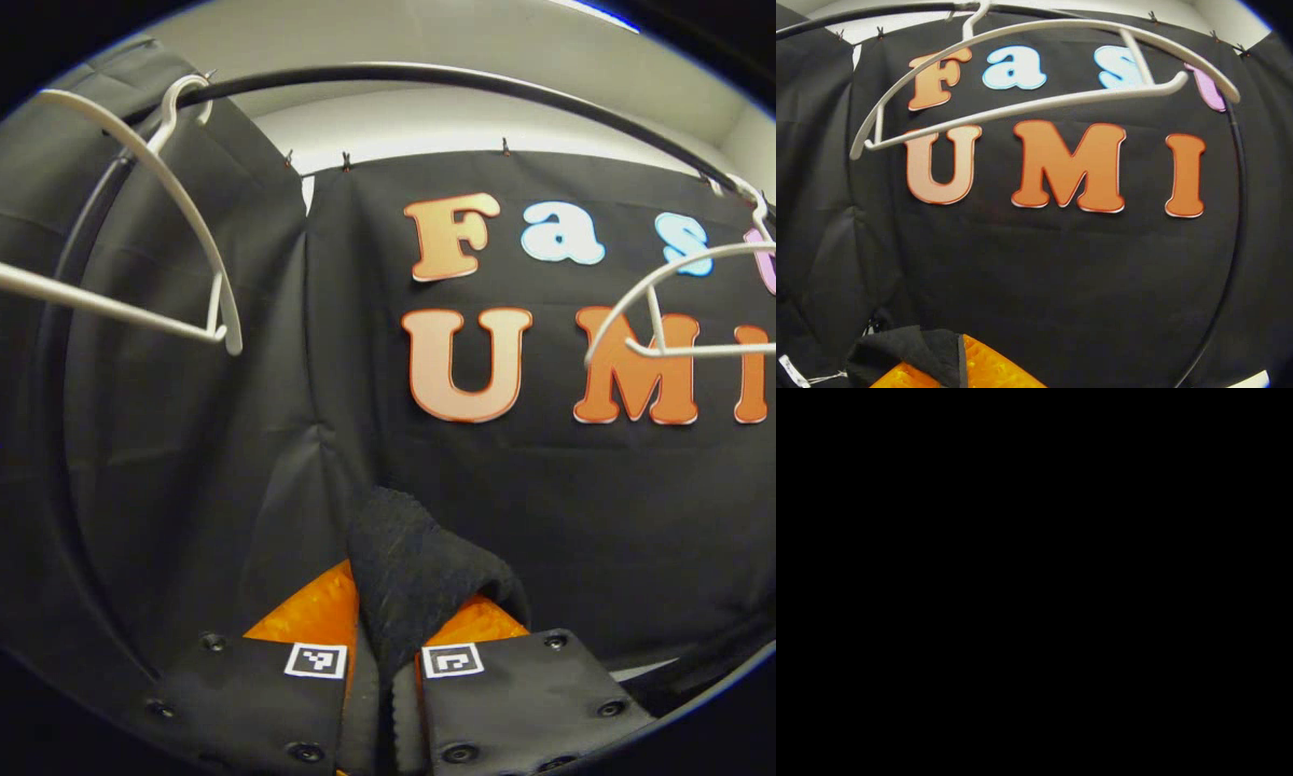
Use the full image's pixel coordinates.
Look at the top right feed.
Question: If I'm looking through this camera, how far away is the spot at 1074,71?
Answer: roughly 35.8 inches

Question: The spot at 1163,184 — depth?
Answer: roughly 33.1 inches

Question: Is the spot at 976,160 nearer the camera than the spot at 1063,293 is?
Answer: no

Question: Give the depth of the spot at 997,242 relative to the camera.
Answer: roughly 36.3 inches

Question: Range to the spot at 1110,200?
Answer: roughly 34.4 inches

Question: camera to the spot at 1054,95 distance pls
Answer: roughly 36.1 inches

